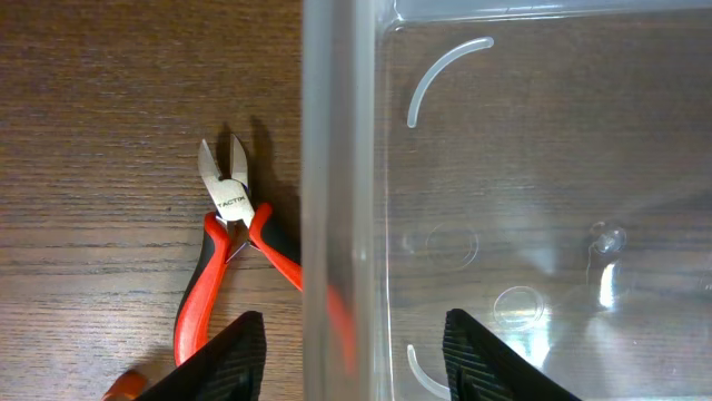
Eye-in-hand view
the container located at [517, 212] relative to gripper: Right 0.063 m, up 0.007 m, forward 0.053 m.
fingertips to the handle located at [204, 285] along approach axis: 0.038 m.
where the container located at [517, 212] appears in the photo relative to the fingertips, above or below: Above.
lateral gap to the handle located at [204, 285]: Left 0.057 m.
